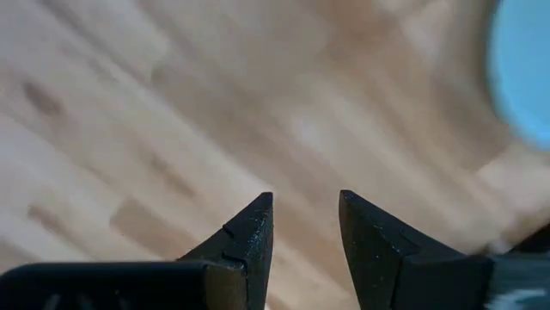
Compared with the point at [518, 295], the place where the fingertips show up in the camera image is higher.
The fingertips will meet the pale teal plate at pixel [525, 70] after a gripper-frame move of 170 mm right, 43 mm up and 118 mm forward.
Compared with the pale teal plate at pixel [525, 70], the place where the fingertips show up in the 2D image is lower.
